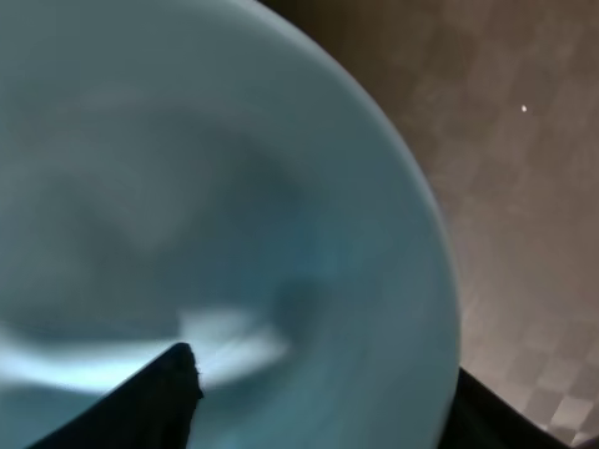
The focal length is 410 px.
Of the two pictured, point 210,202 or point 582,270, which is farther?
point 582,270

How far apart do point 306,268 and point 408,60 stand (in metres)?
0.06

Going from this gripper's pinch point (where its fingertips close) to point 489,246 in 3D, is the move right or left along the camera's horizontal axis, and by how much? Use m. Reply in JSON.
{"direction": "right", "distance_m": 0.055}

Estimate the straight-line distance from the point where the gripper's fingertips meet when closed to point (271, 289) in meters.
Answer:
0.02

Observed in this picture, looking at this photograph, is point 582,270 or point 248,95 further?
point 582,270

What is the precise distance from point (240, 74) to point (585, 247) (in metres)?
0.11

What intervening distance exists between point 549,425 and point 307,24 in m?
0.15

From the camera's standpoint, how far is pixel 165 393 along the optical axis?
79 millimetres

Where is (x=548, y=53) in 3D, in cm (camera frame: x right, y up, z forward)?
(6.3, 4.3, 10.2)

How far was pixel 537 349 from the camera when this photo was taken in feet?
0.41

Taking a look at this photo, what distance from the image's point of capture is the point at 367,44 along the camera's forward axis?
0.10 metres

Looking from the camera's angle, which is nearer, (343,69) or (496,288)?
(343,69)

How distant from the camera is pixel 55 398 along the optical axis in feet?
0.35

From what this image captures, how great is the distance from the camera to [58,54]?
8.4 centimetres

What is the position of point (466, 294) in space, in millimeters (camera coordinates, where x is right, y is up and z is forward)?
(48, -20, 117)

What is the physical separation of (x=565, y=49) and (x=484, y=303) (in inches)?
2.80

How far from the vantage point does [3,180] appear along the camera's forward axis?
0.303 ft

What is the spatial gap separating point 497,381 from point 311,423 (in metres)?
0.07

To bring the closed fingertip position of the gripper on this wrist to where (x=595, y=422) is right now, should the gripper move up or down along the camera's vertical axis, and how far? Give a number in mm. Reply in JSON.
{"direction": "down", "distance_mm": 33}

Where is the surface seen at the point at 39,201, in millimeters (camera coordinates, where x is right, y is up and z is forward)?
(-61, 5, 95)

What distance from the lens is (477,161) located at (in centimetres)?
10.7

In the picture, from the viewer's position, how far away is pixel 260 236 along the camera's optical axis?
0.10m

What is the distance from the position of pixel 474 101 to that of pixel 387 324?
6.0 cm

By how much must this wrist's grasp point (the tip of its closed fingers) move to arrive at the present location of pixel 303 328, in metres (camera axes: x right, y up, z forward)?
(0.002, 0.007, 0.009)

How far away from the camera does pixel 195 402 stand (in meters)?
0.10
